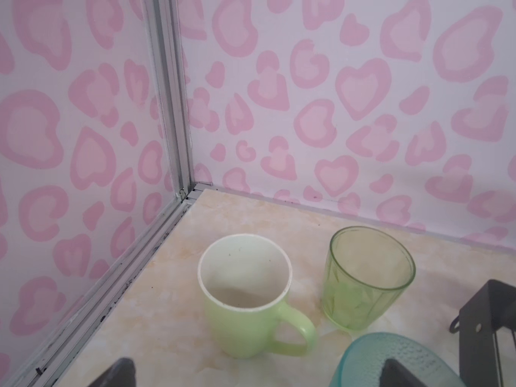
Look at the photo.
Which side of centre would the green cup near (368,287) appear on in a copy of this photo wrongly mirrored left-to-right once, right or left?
left
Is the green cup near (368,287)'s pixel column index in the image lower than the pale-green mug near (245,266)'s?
no
